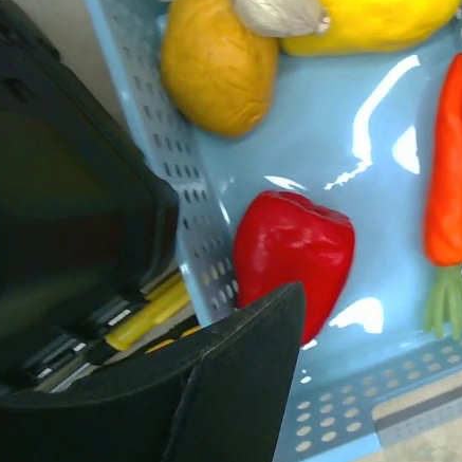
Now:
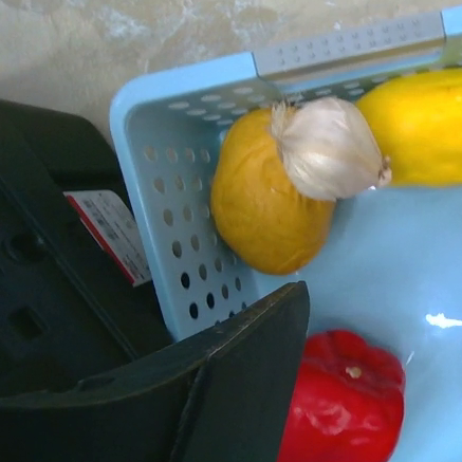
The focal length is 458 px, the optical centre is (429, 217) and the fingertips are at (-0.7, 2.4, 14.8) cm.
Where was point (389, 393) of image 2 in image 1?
[341, 222]
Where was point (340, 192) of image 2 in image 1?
[290, 25]
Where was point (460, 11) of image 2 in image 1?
out of view
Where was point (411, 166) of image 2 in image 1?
[343, 22]
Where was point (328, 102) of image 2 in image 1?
out of view
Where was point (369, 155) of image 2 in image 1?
out of view
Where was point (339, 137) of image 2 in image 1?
out of view
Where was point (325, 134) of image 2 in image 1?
out of view
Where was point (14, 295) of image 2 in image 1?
[4, 63]
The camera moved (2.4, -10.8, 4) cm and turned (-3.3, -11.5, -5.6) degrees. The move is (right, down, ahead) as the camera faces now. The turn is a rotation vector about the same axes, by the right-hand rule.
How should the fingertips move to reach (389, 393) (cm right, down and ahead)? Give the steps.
In image 1: (341, 222)
Lens distortion: small
Corrected for the turn = (341, 222) rotated by (3.3, 11.5, 5.6) degrees = (435, 192)
Disparity in y = 192 - 393 = -201 px
Pixels from centre = 192 - 217 = -25 px
Depth = (focal length * move down - pixels from centre * move ahead) / disparity = (458 * (-10.8) - (-25) * 4) / (-201) = (-4946.4 - (-100)) / (-201) = -4846.4 / (-201) = 24.1 cm
Right of the camera = (x - centre x) * depth / focal length = (389 - 429) * 24.1 / 458 = -2.1 cm
Down from the camera = (y - centre y) * depth / focal length = (393 - 217) * 24.1 / 458 = 9.3 cm
Offset = (right, down, depth) - fingertips = (-2.1, 9.3, 24.1) - (-0.7, 2.4, 14.8) = (-1.4, 6.9, 9.3) cm
Would closing now pinch that exact spot? no
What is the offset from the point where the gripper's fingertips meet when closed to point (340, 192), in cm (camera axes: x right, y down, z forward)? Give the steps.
In image 1: (290, 25)
Lens distortion: small
Corrected for the turn = (290, 25) rotated by (3.3, 11.5, 5.6) degrees = (404, -8)
Disparity in y = -8 - 192 = -200 px
Pixels from centre = -8 - 217 = -225 px
Depth = (focal length * move down - pixels from centre * move ahead) / disparity = (458 * (-10.8) - (-225) * 4) / (-200) = (-4946.4 - (-900)) / (-200) = -4046.4 / (-200) = 20.2 cm
Right of the camera = (x - centre x) * depth / focal length = (340 - 429) * 20.2 / 458 = -3.9 cm
Down from the camera = (y - centre y) * depth / focal length = (192 - 217) * 20.2 / 458 = -1.1 cm
Offset = (right, down, depth) - fingertips = (-3.9, -1.1, 20.2) - (-0.7, 2.4, 14.8) = (-3.2, -3.5, 5.4) cm
Would closing now pinch that exact spot? no
